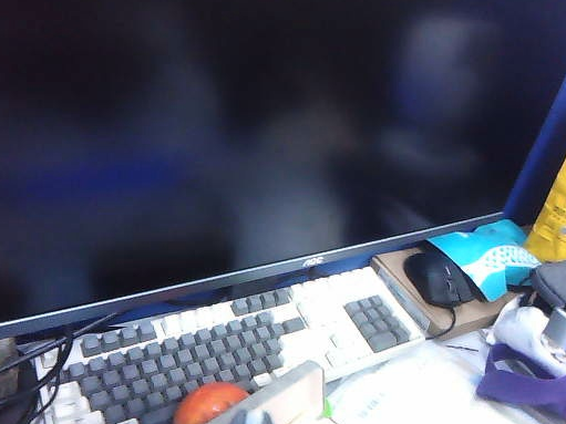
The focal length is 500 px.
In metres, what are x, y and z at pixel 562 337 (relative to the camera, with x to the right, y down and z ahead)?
(0.193, 0.087, 0.342)

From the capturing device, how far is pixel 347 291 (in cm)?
68.2

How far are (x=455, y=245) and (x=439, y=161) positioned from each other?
30.4 centimetres

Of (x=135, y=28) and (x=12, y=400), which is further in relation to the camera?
(x=12, y=400)

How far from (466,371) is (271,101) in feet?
1.512

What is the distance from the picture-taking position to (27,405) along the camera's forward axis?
50.1cm

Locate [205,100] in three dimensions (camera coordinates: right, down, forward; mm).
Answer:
(-55, -79, 360)

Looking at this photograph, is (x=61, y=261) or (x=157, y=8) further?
(x=61, y=261)

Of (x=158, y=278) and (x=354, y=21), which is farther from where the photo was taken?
(x=158, y=278)

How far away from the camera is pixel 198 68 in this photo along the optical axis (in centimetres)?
34.4

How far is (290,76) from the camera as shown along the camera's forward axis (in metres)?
0.382

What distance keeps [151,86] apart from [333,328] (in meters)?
0.404

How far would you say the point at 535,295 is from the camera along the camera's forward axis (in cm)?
70.9

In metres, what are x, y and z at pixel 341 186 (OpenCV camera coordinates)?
(0.056, -0.024, 0.479)

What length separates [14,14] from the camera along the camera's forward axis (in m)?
0.278

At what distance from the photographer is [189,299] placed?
2.045 feet

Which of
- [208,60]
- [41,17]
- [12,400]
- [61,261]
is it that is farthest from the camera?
[12,400]

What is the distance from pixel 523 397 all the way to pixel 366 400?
0.586ft

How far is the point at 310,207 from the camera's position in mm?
475

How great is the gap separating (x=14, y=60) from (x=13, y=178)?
0.252 ft

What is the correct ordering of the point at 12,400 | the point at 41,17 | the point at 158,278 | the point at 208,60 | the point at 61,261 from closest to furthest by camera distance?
the point at 41,17 → the point at 208,60 → the point at 61,261 → the point at 158,278 → the point at 12,400

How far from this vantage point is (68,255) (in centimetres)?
37.9

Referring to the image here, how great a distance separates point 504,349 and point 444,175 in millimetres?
260
